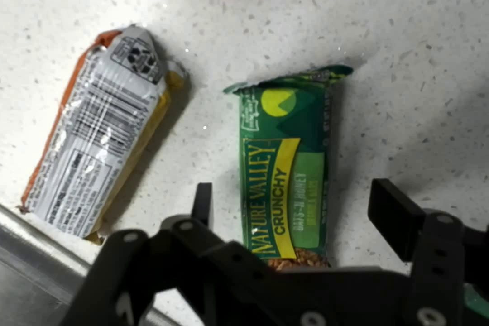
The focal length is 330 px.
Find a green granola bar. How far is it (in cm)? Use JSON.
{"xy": [287, 136], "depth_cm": 14.5}
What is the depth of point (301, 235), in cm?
16.1
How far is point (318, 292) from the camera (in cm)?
9.0
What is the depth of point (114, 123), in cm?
14.6
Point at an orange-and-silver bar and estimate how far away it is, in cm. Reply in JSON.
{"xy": [96, 131], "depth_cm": 14.7}
